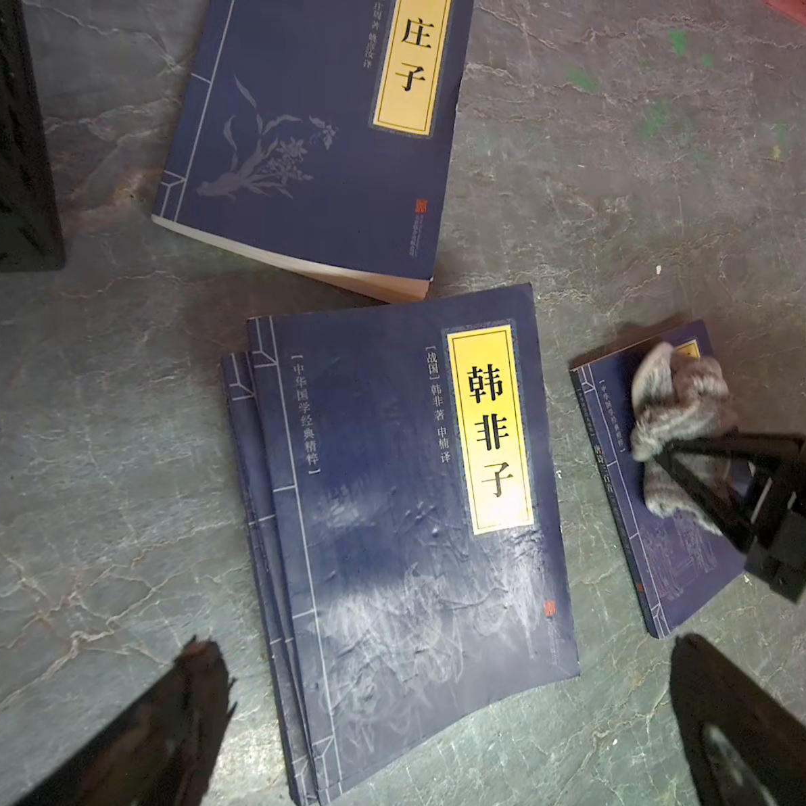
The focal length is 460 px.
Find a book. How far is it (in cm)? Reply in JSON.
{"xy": [308, 159], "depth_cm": 23.1}
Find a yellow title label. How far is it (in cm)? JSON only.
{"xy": [488, 410], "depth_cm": 21.4}
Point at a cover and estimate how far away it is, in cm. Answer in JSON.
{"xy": [403, 393], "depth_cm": 20.9}
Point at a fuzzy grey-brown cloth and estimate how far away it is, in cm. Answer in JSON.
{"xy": [682, 404], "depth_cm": 30.2}
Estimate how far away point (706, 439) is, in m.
0.296
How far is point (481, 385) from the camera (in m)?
0.213
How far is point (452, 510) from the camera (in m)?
0.213
